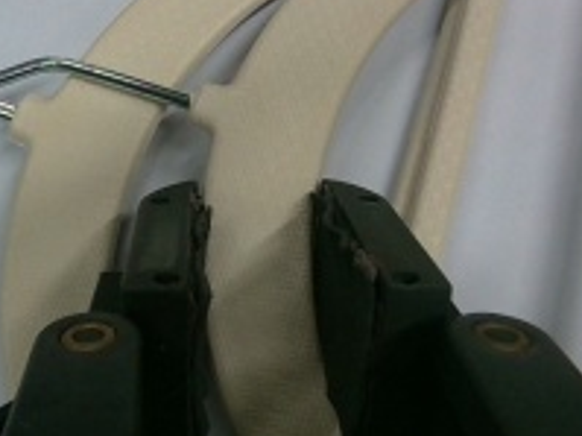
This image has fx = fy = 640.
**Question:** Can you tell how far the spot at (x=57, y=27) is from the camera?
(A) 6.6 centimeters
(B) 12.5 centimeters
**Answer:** (B)

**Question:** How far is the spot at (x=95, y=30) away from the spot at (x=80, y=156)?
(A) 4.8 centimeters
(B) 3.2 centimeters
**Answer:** (B)

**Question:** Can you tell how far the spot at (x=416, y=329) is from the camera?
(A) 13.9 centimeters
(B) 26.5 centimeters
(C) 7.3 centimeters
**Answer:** (C)

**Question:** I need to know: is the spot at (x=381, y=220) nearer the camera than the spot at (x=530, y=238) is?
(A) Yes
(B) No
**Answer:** (A)

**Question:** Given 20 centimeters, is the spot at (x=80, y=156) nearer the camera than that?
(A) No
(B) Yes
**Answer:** (B)

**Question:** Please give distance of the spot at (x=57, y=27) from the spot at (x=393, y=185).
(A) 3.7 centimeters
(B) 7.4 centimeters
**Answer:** (B)

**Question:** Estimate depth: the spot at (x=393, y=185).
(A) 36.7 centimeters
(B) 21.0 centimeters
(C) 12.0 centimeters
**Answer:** (C)

